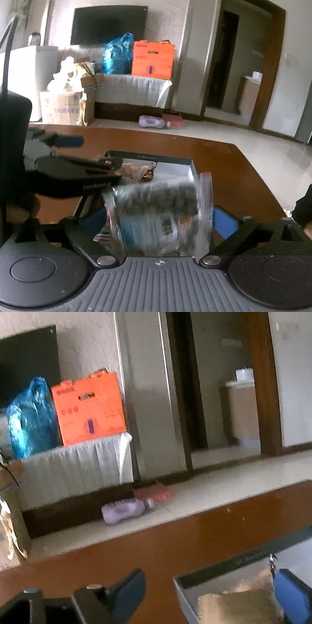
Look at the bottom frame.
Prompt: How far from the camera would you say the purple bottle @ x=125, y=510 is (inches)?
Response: 68.7 in

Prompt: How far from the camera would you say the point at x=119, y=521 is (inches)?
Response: 68.7 in

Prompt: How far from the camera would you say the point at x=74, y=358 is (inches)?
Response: 80.8 in

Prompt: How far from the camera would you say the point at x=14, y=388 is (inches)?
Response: 74.0 in

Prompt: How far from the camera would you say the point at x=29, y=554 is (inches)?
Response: 59.1 in

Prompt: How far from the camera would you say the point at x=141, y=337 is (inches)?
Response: 83.9 in

